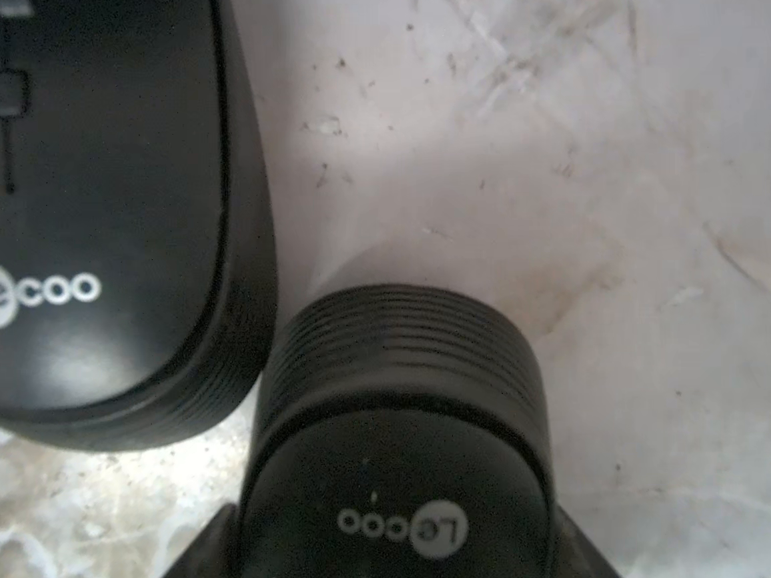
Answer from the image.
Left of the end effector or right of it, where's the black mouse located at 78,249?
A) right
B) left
B)

